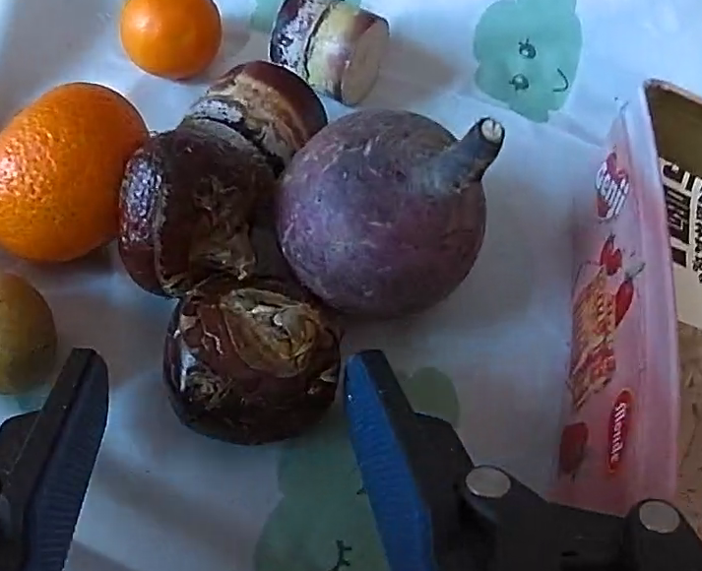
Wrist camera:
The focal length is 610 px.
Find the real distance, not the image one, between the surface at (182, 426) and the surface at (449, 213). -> 73 mm
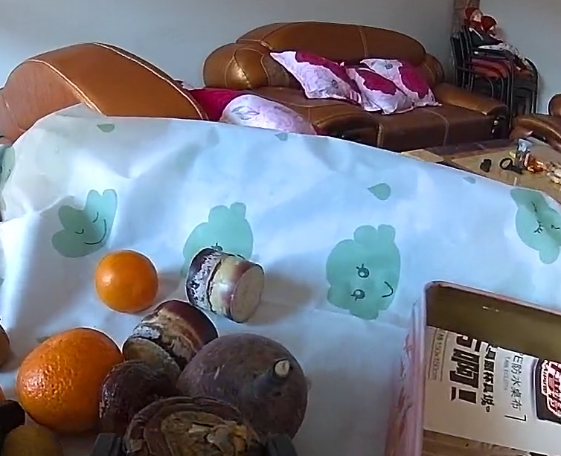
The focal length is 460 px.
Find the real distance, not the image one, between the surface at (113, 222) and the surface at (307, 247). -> 131 mm
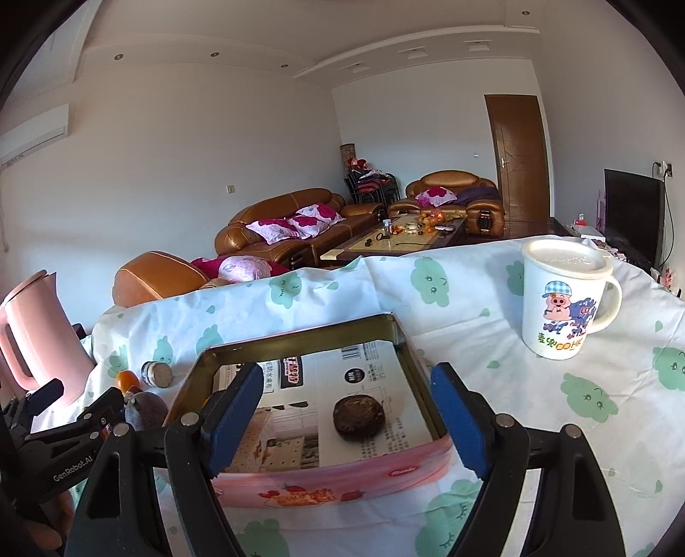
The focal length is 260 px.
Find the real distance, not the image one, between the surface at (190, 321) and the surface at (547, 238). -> 451 mm
